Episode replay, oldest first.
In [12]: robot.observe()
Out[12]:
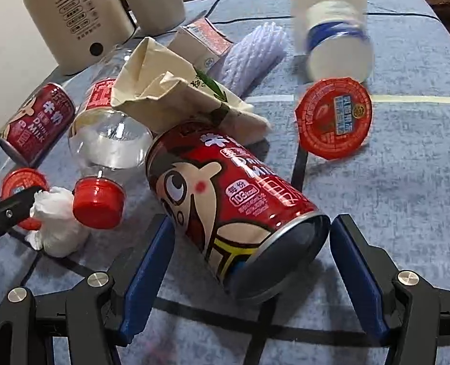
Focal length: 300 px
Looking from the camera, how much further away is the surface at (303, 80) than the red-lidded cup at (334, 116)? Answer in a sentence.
Subtracting the depth of the red-lidded cup at (334, 116) from that of the surface at (303, 80) gives 2.4 inches.
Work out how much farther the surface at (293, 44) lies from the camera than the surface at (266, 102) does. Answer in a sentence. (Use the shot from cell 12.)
The depth of the surface at (293, 44) minus the depth of the surface at (266, 102) comes out to 1.6 inches.
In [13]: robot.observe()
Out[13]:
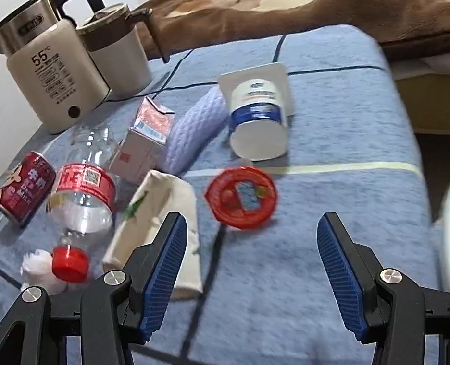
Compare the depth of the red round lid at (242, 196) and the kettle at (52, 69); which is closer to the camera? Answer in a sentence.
The nearer to the camera, of the red round lid at (242, 196) and the kettle at (52, 69), is the red round lid.
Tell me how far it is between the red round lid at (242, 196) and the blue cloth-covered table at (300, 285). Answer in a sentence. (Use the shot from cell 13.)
Taking depth into account, the red round lid at (242, 196) and the blue cloth-covered table at (300, 285) are 2.7 inches apart.
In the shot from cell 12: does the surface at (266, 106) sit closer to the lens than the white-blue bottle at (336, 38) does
nope
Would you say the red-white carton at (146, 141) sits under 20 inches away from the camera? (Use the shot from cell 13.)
yep
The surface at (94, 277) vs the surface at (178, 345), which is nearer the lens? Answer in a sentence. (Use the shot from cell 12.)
Weighing the surface at (94, 277) against the surface at (178, 345) for camera distance, the nearer is the surface at (94, 277).
